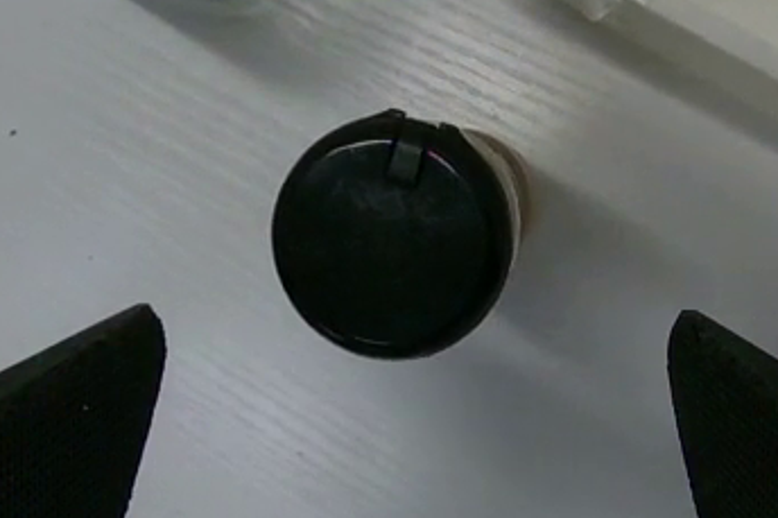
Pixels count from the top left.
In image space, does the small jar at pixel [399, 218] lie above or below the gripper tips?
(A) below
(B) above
B
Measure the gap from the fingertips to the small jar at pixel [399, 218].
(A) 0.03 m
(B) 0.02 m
B
